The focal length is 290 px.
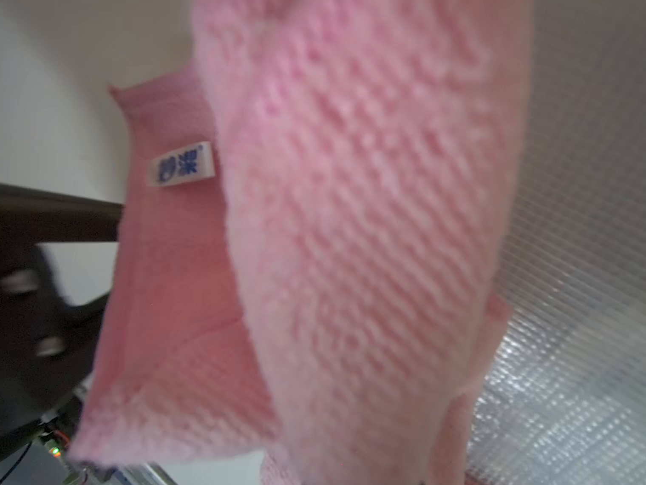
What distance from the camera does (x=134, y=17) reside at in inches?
5.24

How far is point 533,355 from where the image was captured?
9.2 centimetres

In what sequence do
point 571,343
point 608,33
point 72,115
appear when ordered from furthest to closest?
point 72,115
point 571,343
point 608,33

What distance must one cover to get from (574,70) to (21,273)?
0.589 ft

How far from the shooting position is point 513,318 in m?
0.092

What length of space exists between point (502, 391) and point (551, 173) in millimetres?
76

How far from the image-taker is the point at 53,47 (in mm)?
166

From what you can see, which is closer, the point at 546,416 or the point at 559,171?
the point at 559,171

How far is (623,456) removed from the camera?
88 mm

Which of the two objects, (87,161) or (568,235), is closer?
(568,235)

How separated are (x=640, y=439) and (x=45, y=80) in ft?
1.019

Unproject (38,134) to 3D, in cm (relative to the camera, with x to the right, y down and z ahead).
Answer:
(-17.1, -6.1, 19.7)

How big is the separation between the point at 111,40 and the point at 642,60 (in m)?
0.197

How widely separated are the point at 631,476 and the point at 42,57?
0.320 m

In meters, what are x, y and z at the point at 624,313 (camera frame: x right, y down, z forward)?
(0.092, 0.020, 0.076)

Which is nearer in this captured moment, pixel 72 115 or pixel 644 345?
pixel 644 345

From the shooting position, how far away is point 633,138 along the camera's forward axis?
0.065m

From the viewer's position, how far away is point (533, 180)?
78mm

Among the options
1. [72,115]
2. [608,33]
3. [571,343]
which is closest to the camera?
[608,33]

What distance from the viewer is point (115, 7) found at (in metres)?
0.137

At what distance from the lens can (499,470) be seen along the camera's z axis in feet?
0.365

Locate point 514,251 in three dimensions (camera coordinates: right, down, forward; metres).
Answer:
(0.062, 0.003, 0.086)
